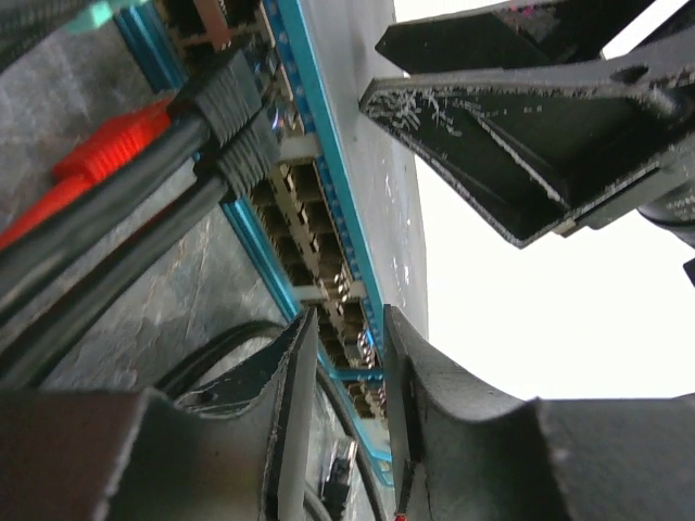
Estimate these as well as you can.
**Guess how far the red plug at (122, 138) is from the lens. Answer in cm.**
8.2

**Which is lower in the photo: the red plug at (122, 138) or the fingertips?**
the fingertips

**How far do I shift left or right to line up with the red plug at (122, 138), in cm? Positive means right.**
-4.3

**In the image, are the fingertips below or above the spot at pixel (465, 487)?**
above

